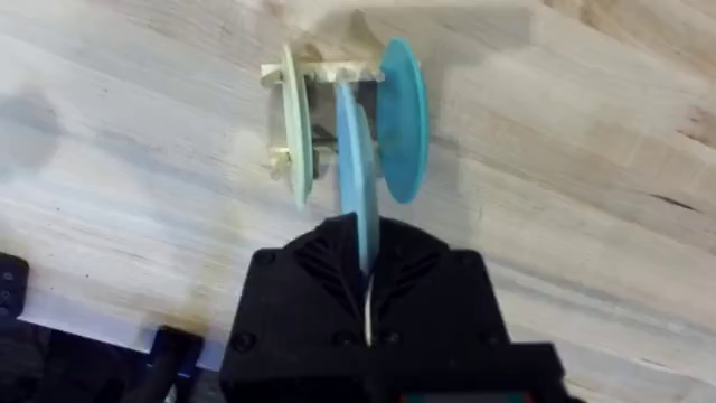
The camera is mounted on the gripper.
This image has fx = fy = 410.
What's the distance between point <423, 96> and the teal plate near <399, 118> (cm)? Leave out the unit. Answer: 4.4
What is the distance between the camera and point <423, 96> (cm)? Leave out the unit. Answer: 23.8
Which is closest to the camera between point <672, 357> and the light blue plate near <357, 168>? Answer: light blue plate near <357, 168>
